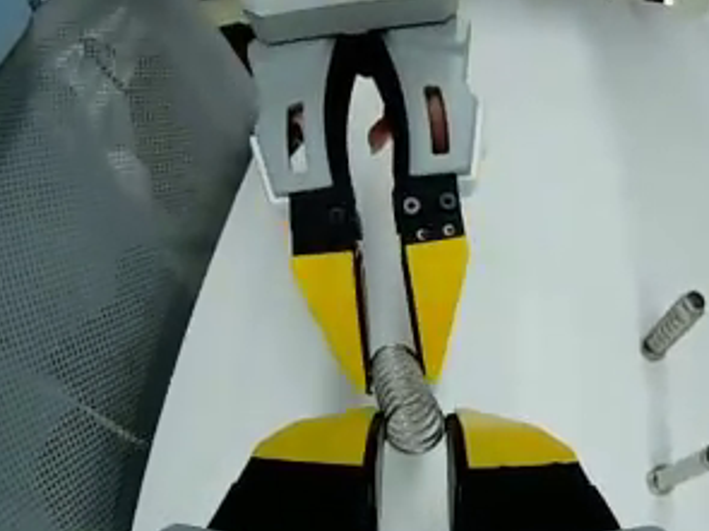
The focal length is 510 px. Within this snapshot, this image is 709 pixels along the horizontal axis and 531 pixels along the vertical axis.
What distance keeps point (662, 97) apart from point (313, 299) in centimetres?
37.6

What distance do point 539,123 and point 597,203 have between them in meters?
0.085

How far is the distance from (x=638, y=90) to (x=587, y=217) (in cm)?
16.6

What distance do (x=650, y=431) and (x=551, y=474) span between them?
199mm

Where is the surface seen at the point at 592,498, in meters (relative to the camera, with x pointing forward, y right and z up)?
(0.072, 0.038, -0.040)

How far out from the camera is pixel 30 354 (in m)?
0.232

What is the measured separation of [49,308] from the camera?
0.247m

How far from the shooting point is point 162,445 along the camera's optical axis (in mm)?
255

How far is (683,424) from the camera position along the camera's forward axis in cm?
22.8

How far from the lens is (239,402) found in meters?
0.267

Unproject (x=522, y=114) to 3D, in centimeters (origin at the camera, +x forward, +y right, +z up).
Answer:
(36.9, 13.1, 11.6)

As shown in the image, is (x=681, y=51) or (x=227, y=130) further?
(x=681, y=51)

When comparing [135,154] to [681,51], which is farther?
[681,51]

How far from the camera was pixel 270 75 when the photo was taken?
0.172 meters

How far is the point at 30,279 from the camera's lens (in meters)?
0.238

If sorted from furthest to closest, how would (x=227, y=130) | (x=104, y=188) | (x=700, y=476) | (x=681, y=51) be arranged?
1. (x=681, y=51)
2. (x=227, y=130)
3. (x=104, y=188)
4. (x=700, y=476)

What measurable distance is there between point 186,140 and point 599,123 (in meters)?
0.315

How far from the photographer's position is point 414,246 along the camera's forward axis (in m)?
0.173

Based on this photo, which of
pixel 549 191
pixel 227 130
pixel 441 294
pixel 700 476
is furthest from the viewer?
pixel 227 130

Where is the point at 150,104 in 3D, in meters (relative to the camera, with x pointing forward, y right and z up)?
(0.314, -0.141, 0.104)

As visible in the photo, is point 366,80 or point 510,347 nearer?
point 510,347

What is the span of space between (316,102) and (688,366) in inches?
9.75

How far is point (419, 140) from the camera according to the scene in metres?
0.174
